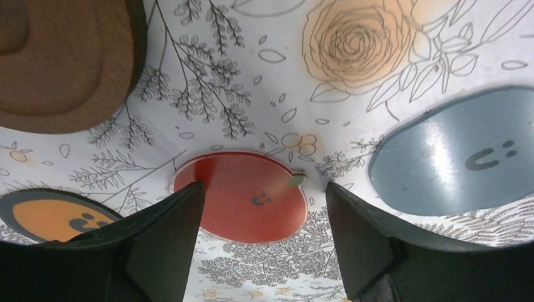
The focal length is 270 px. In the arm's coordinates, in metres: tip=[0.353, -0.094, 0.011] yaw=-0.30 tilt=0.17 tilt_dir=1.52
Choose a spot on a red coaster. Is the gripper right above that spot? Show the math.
Red coaster: pixel (254, 207)
Where the gripper would land: (264, 185)
Error right in the picture ≈ -0.006 m
Error up in the picture ≈ -0.021 m
Picture right, in the arm's axes = (cos(yaw), sin(yaw)) = (cos(-0.30), sin(-0.30)) = (0.955, -0.296)
Picture up, in the arm's axes = (-sin(yaw), cos(yaw)) = (0.296, 0.955)
Move = error right * picture right + error up * picture up = -0.006 * (0.955, -0.296) + (-0.021) * (0.296, 0.955) = (-0.012, -0.018) m
Goal = tip + move = (0.353, -0.094) + (-0.012, -0.018) = (0.341, -0.112) m
Length of the move = sqrt((-0.012)^2 + (-0.018)^2) = 0.022 m
Lined up (within 0.02 m)? 0.022 >= 0.02, so no
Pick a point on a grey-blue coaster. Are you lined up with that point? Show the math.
Grey-blue coaster: pixel (451, 167)
Where the gripper would land: (264, 185)
Error right in the picture ≈ 0.093 m
Error up in the picture ≈ 0.019 m
Picture right, in the arm's axes = (cos(yaw), sin(yaw)) = (cos(-0.30), sin(-0.30)) = (0.955, -0.296)
Picture up, in the arm's axes = (-sin(yaw), cos(yaw)) = (0.296, 0.955)
Move = error right * picture right + error up * picture up = 0.093 * (0.955, -0.296) + 0.019 * (0.296, 0.955) = (0.094, -0.009) m
Goal = tip + move = (0.353, -0.094) + (0.094, -0.009) = (0.447, -0.103) m
Length of the move = sqrt(0.094^2 + (-0.009)^2) = 0.094 m
Lined up (within 0.02 m)? 0.094 >= 0.02, so no
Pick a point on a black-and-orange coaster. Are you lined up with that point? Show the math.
Black-and-orange coaster: pixel (47, 214)
Where the gripper would land: (264, 185)
Error right in the picture ≈ -0.147 m
Error up in the picture ≈ -0.037 m
Picture right, in the arm's axes = (cos(yaw), sin(yaw)) = (cos(-0.30), sin(-0.30)) = (0.955, -0.296)
Picture up, in the arm's axes = (-sin(yaw), cos(yaw)) = (0.296, 0.955)
Move = error right * picture right + error up * picture up = -0.147 * (0.955, -0.296) + (-0.037) * (0.296, 0.955) = (-0.151, 0.008) m
Goal = tip + move = (0.353, -0.094) + (-0.151, 0.008) = (0.202, -0.086) m
Length of the move = sqrt((-0.151)^2 + 0.008^2) = 0.151 m
Lined up (within 0.02 m)? 0.151 >= 0.02, so no
